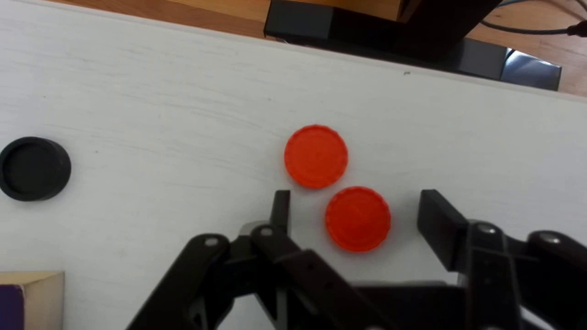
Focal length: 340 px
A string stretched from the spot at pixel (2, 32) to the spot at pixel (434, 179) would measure 0.233 m.
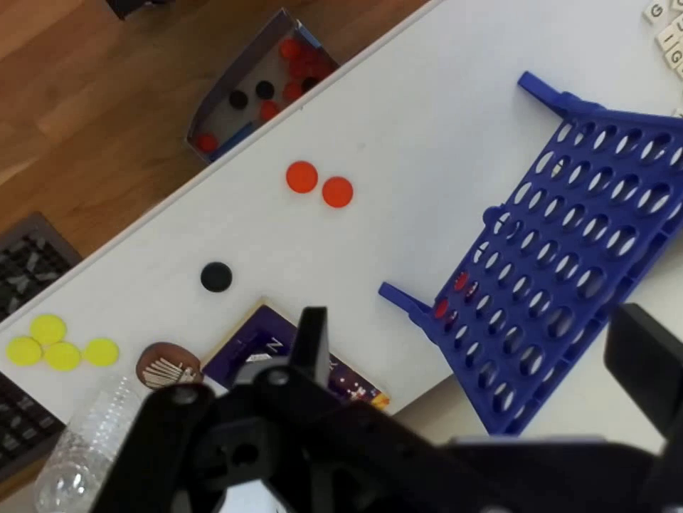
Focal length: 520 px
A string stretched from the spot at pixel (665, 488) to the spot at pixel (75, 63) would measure 1.210 m.
